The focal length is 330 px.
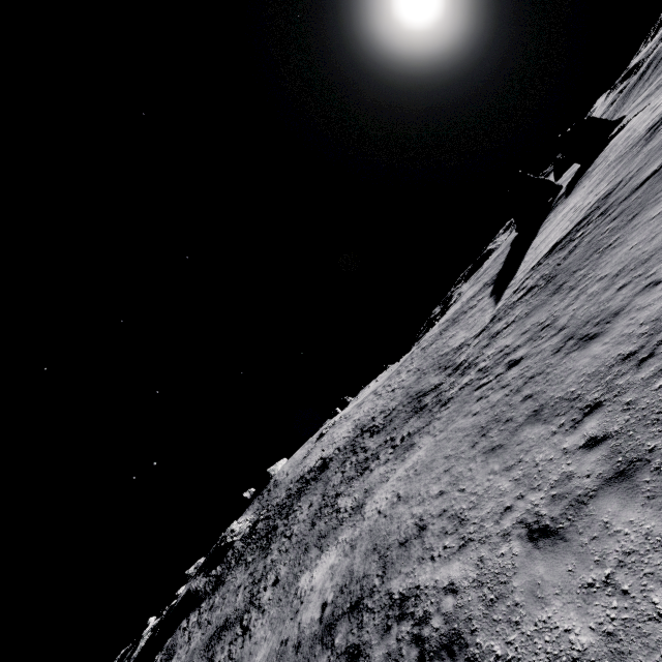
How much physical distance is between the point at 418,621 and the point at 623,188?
21.0 meters

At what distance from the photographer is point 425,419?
20156 millimetres

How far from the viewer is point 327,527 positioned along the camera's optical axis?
22469 mm

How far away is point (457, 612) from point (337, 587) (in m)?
8.84

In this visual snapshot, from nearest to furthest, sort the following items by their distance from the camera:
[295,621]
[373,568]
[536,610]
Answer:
[536,610], [373,568], [295,621]

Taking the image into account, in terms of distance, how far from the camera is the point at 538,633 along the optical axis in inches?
179

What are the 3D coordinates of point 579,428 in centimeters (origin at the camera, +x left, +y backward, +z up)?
(-515, -685, -202)

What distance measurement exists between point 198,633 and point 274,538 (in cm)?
1139

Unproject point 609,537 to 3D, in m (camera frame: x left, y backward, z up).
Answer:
(-3.85, -4.57, -2.85)

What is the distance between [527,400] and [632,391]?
395 cm

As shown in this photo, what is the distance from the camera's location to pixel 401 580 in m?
8.99

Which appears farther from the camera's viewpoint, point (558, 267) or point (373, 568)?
point (558, 267)

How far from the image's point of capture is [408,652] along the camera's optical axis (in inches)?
263

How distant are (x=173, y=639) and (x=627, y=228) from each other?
57.0m

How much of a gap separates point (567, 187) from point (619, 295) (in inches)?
1581

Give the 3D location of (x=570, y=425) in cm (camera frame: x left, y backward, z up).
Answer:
(-524, -724, -207)

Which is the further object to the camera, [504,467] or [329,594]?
[329,594]

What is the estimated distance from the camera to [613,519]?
15.4 ft

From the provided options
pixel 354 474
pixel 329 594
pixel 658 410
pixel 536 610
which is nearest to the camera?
pixel 536 610

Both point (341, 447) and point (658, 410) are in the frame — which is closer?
point (658, 410)

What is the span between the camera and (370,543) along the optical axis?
43.3 ft

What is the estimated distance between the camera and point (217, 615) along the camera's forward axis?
31062mm

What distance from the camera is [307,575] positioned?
1888cm
